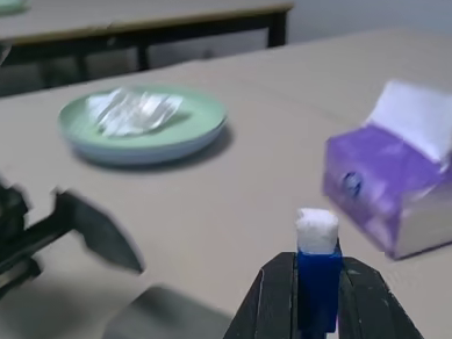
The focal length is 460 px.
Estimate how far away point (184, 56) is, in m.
1.816
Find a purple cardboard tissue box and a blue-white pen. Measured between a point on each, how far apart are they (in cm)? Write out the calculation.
Purple cardboard tissue box: at (414, 204), depth: about 34.5 cm
Blue-white pen: at (317, 255), depth: about 11.6 cm
Gap in the image plane: about 10.1 cm
Depth gap = 34.5 - 11.6 = 22.9 cm
Straight-line distance = sqrt(gap in the image plane^2 + depth gap^2) = sqrt(10.1^2 + 22.9^2) = 25.0 cm
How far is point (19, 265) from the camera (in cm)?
25.1
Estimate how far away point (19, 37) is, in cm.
100.2
